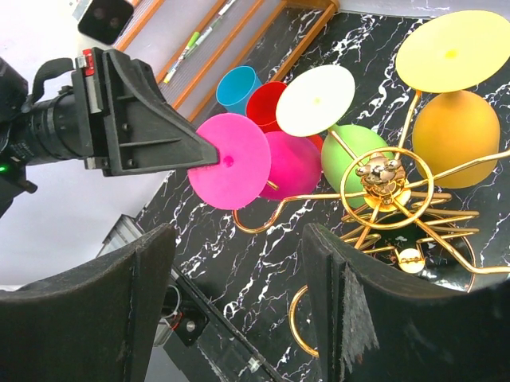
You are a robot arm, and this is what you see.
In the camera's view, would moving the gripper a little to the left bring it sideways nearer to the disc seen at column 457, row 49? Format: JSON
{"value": "no"}
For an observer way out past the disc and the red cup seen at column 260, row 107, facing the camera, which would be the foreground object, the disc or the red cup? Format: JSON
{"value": "the red cup"}
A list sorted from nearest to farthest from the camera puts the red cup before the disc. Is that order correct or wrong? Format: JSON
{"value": "wrong"}
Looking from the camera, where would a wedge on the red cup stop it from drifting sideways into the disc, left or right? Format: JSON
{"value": "right"}
